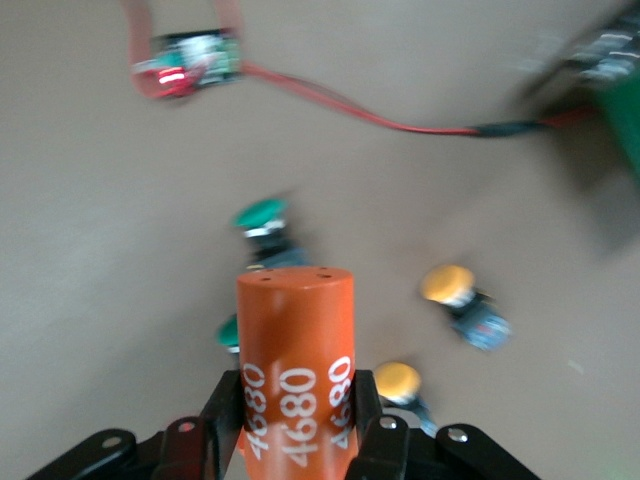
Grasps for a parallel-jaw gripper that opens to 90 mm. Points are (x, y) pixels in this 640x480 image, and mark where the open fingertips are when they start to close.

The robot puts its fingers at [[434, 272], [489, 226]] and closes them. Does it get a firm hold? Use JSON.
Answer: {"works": false, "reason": "finger_hits_object"}

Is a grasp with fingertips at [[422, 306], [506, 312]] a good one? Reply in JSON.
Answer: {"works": false, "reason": "slips"}

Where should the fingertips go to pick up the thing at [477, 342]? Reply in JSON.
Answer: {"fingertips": [[437, 326], [489, 282]]}

